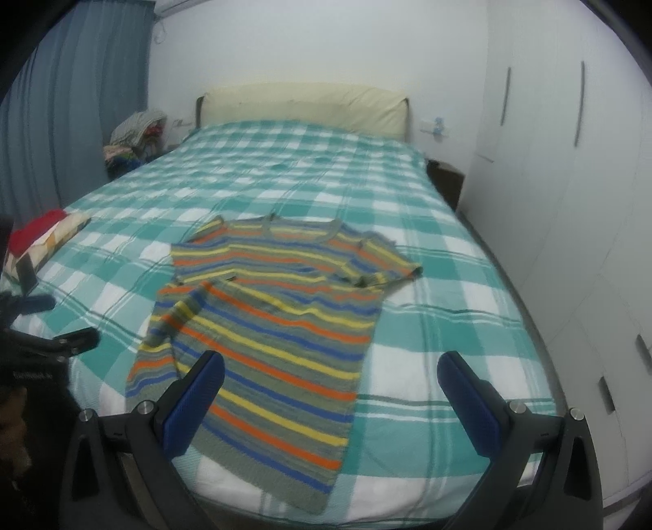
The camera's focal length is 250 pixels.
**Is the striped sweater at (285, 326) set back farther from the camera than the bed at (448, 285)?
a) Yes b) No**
b

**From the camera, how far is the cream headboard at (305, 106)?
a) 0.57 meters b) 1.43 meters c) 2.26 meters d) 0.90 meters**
b

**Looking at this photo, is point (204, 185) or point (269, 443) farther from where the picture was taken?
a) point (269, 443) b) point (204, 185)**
b

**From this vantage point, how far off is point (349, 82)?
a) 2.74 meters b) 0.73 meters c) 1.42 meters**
c

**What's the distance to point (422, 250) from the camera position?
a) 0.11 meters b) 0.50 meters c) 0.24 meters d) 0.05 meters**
b

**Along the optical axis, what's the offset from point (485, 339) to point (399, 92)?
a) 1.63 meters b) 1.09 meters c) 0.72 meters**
b

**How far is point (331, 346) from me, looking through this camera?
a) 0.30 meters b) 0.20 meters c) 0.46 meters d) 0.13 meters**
a

